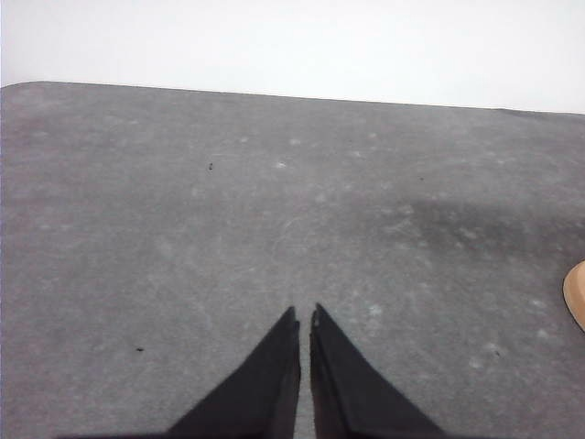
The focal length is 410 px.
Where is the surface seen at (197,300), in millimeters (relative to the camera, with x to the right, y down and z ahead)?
(-66, 56, 291)

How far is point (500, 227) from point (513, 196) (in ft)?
0.25

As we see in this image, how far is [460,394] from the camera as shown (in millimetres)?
237

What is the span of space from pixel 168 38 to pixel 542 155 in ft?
1.88

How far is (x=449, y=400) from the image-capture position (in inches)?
9.20

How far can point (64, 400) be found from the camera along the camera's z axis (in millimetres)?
224

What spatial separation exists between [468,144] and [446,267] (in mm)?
300

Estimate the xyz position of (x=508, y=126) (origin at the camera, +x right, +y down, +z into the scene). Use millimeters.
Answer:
(339, -145, 647)

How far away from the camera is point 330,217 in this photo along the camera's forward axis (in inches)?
15.42

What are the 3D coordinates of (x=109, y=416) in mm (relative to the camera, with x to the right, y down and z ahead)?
(-94, 101, 217)

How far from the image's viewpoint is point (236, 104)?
0.66 meters

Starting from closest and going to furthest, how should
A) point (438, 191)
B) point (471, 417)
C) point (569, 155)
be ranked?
point (471, 417)
point (438, 191)
point (569, 155)

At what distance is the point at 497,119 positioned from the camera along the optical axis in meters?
0.68

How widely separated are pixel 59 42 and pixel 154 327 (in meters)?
0.58

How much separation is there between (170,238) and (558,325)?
11.83 inches

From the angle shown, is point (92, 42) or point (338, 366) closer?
point (338, 366)

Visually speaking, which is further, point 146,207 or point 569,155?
point 569,155

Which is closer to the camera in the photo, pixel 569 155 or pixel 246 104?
pixel 569 155

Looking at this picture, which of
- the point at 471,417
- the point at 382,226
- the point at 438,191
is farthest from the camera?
the point at 438,191

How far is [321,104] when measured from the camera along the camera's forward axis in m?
0.69

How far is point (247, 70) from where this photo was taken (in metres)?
0.68

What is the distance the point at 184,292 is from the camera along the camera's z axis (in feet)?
0.97

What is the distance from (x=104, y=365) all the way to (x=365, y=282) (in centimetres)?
18.2
